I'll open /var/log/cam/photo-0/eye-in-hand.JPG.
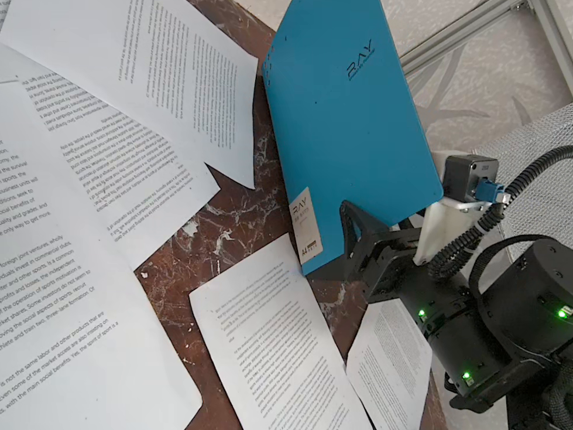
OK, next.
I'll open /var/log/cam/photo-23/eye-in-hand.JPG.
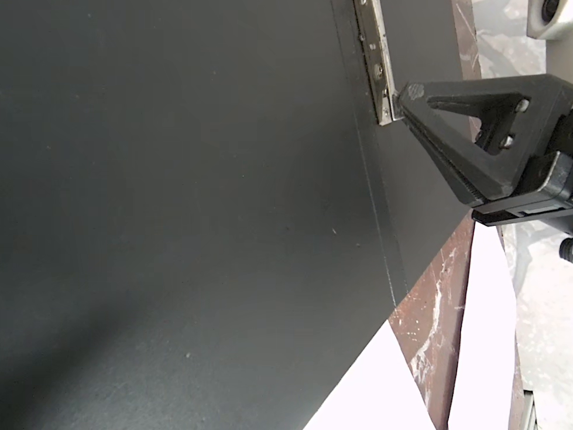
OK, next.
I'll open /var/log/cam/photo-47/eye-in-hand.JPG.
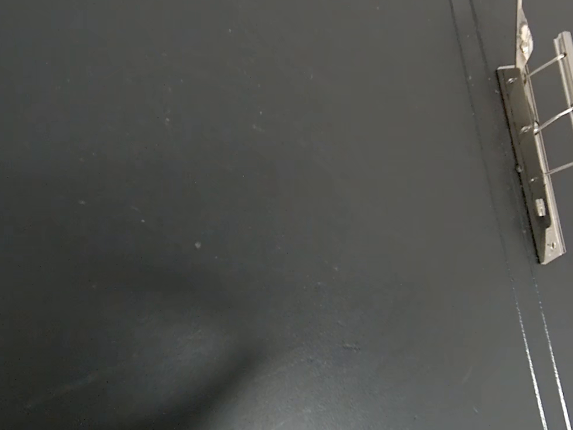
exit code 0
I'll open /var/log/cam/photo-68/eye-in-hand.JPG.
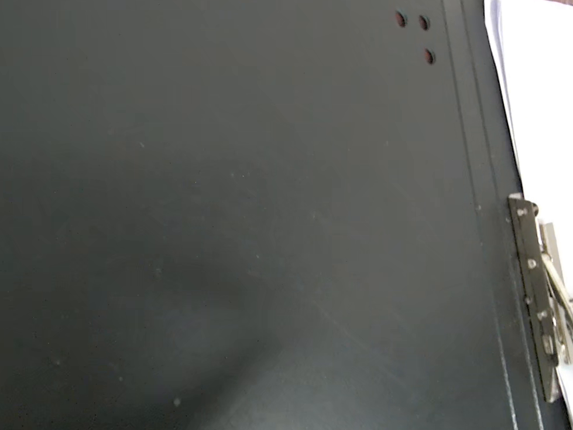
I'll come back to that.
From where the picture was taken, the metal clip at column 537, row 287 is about 21 cm away.
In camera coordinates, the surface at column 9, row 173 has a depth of 10 cm.
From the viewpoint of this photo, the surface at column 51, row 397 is 9 cm away.
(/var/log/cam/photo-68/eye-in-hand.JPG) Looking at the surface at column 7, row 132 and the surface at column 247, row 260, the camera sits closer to the surface at column 7, row 132.
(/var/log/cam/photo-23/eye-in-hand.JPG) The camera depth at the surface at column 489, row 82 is 24 cm.
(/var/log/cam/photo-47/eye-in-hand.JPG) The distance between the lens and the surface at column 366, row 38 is 17 cm.
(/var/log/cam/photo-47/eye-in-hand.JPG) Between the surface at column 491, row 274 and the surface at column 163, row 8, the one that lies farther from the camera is the surface at column 491, row 274.
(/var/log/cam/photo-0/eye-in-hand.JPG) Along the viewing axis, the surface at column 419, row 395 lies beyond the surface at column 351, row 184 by 27 cm.
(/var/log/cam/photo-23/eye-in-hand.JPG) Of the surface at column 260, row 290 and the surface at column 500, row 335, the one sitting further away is the surface at column 500, row 335.
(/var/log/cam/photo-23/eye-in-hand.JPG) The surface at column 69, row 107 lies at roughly 10 cm from the camera.
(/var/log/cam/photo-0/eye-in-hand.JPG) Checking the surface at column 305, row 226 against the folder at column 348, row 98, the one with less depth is the folder at column 348, row 98.
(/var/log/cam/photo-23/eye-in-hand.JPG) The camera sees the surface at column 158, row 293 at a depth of 12 cm.
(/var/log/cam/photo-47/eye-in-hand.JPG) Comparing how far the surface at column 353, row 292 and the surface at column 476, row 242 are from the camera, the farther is the surface at column 476, row 242.
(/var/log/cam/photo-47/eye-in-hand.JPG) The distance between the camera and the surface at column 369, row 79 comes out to 17 cm.
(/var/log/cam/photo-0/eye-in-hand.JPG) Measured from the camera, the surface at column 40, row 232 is 28 cm away.
